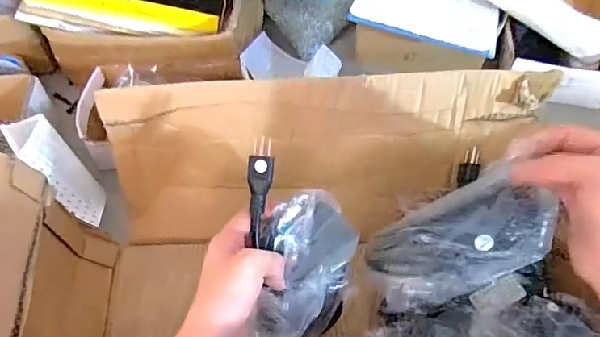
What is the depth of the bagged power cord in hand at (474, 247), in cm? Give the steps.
Endpoints: (377, 283), (554, 195)
Real size: about 20.0 cm
Size in pixels = sqrt((554 - 377)^2 + (283 - 195)^2) = 198 px
Focal length: about 460 px
Distance = focal length * real size / size in pixels = 460 * 20.0 / 198 = 46.5 cm
